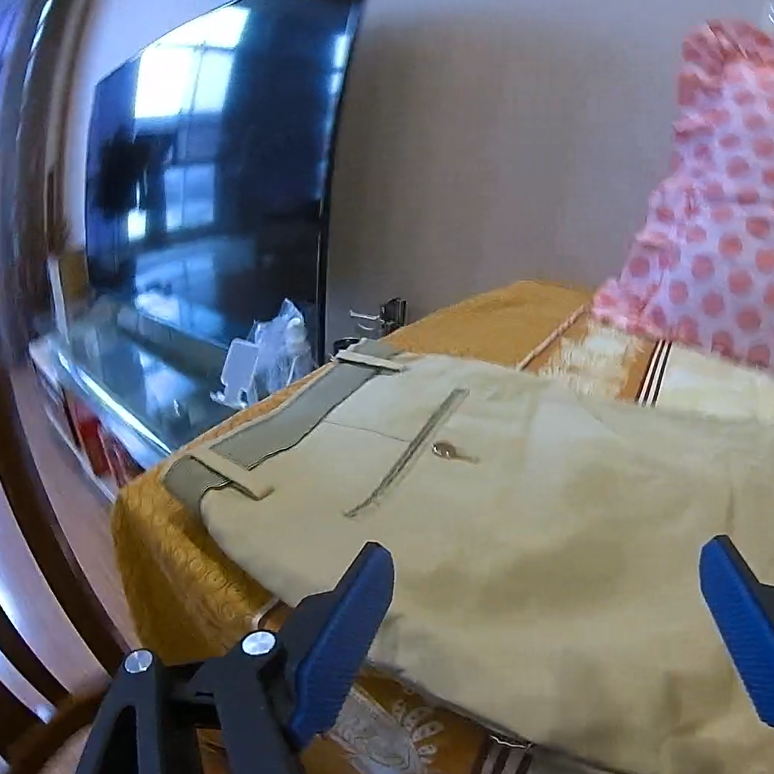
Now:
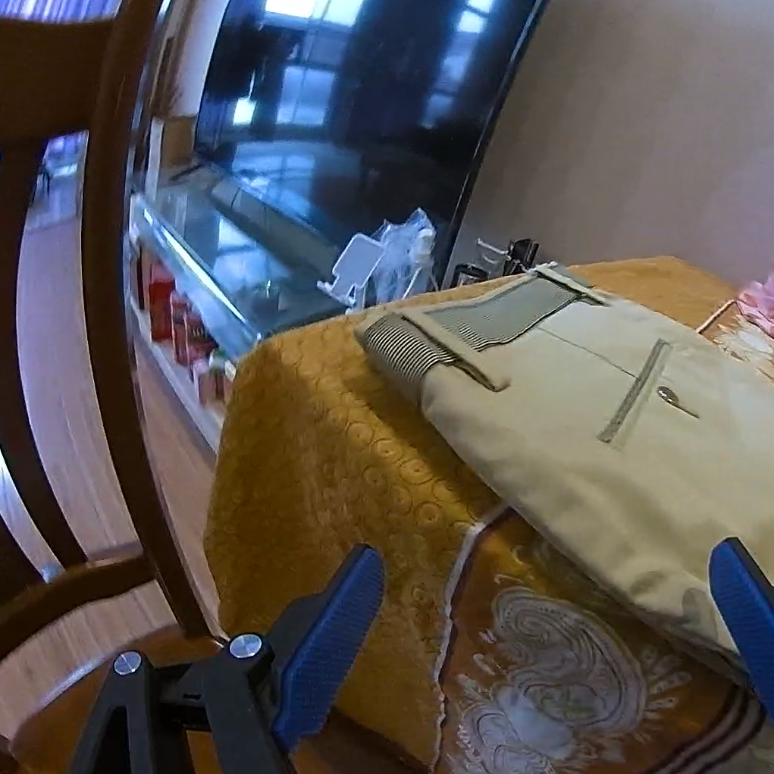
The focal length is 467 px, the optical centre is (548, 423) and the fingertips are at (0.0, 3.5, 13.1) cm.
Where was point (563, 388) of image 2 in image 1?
[331, 477]
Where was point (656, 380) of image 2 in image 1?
[434, 437]
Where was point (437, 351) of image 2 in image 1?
[213, 479]
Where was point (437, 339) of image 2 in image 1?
[215, 469]
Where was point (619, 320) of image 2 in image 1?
[416, 382]
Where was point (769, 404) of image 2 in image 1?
[582, 420]
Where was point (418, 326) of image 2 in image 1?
[201, 461]
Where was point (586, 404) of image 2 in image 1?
[349, 486]
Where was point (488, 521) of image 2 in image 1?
[264, 612]
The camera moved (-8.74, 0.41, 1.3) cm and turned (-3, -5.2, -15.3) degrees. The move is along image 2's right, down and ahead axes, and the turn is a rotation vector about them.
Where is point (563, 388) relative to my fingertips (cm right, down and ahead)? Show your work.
In image 1: (331, 477)
Lens distortion: too large to triangulate
Estimated depth ≈ 18.1 cm
Right of the camera = (x - centre x) · depth / focal length = (563 - 548) · 18.1 / 467 = 0.6 cm
Down from the camera = (y - centre y) · depth / focal length = (388 - 423) · 18.1 / 467 = -1.4 cm
From the fingertips = (right, down, depth) - fingertips = (0.6, -1.4, 18.1) - (0.0, 3.5, 13.1) = (0.6, -4.9, 5.0) cm
Would closing now pinch that exact spot? no
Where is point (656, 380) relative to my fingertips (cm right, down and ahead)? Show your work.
In image 1: (434, 437)
Lens distortion: small
Corrected for the turn = (434, 437) rotated by (3, 5.2, 15.3) degrees = (481, 388)
Parallax in x = 481 - 656 = -175 px
Pixels from centre = 481 - 548 = -67 px
Depth = (focal length · move right - pixels from centre · move ahead) / parallax = (467 · (-8.74) - (-67) · 1.3) / (-175) = (-4081.58 - (-87.1)) / (-175) = -3994.48 / (-175) = 22.8 cm
Right of the camera = (x - centre x) · depth / focal length = (656 - 548) · 22.8 / 467 = 5.3 cm
Down from the camera = (y - centre y) · depth / focal length = (380 - 423) · 22.8 / 467 = -2.1 cm
From the fingertips = (right, down, depth) - fingertips = (5.3, -2.1, 22.8) - (0.0, 3.5, 13.1) = (5.3, -5.6, 9.7) cm
Would closing now pinch that exact spot? no
